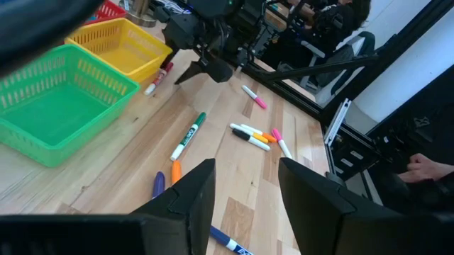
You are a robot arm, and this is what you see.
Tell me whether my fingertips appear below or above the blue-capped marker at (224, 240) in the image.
above
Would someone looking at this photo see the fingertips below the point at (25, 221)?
no
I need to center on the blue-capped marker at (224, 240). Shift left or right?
left
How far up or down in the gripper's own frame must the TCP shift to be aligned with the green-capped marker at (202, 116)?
down by 6.9cm
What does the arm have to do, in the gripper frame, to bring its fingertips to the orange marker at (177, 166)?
left by 8.2cm, down by 10.4cm and forward by 19.0cm
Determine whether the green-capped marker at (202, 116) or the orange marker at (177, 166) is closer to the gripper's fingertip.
the orange marker
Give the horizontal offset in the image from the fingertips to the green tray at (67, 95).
left by 24.0cm
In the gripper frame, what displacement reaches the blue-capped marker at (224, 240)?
left by 1.5cm, down by 17.1cm and forward by 12.4cm
